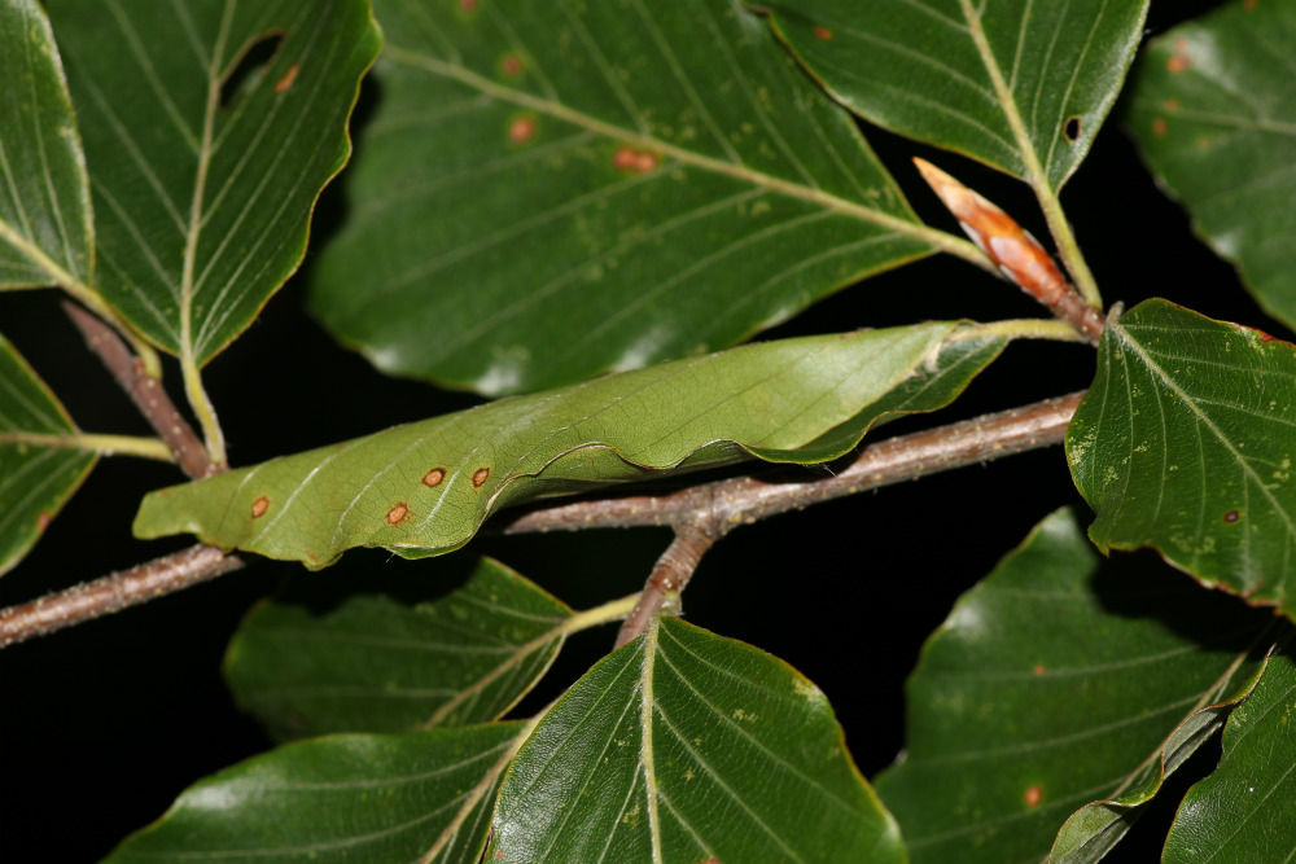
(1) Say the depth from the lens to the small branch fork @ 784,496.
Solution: 0.128 meters
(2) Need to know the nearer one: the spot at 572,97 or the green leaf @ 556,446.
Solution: The green leaf @ 556,446
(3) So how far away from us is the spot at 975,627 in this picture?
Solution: 0.144 meters
